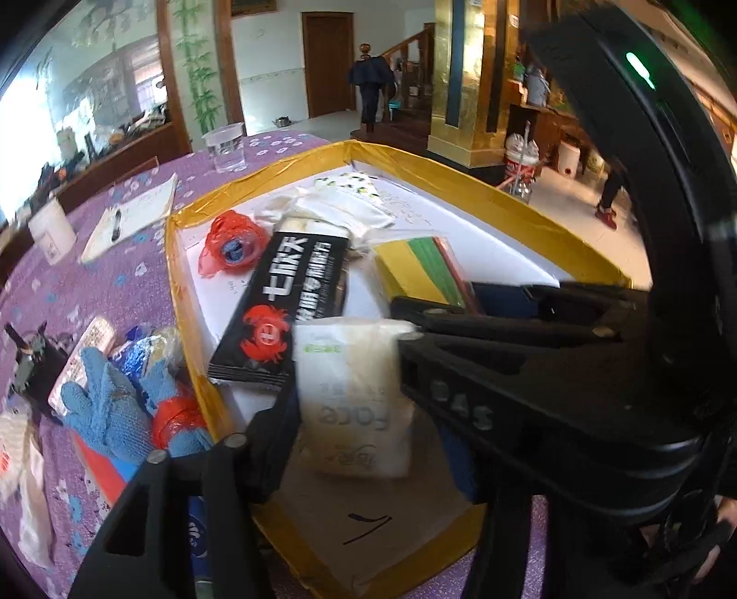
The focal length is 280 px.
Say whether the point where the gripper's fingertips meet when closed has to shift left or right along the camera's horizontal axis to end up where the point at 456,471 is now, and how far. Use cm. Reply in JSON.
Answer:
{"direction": "right", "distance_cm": 2.6}

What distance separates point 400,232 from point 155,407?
0.212 m

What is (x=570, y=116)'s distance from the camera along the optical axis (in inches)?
85.15

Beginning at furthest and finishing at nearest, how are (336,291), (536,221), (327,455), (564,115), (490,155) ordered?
(564,115), (490,155), (536,221), (336,291), (327,455)

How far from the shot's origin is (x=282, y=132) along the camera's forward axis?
531 millimetres

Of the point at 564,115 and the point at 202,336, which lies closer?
the point at 202,336

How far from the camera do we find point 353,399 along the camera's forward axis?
0.098 metres

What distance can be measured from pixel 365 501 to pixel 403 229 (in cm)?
20.0

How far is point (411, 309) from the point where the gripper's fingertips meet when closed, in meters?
0.041

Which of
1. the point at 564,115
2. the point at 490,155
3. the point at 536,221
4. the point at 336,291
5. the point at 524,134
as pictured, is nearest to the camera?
the point at 336,291

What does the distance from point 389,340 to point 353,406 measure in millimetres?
27

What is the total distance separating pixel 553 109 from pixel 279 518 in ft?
10.517

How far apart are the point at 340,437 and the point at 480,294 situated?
4.19 inches

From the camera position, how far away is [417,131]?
238.5 centimetres

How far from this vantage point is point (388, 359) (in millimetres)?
97

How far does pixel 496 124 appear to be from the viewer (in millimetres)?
1634

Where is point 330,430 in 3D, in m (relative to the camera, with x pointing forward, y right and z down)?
(0.100, -0.014, 0.045)

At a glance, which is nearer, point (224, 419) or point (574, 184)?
point (224, 419)

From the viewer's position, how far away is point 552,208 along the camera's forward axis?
74.13 inches

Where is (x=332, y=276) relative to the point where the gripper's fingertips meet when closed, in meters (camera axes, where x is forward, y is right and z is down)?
(0.014, -0.018, -0.053)

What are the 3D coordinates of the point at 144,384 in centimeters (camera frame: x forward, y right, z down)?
(10.5, -11.1, 3.7)

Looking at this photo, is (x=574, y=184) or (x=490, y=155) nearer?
(x=490, y=155)

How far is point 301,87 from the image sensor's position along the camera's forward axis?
11.325 feet

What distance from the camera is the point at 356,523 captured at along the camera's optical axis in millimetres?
101

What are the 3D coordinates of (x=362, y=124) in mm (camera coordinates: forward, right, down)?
(2814, -66, -2187)

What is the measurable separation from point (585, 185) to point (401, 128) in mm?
2287

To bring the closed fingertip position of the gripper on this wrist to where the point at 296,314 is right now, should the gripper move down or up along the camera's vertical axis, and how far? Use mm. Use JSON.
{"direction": "up", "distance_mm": 33}
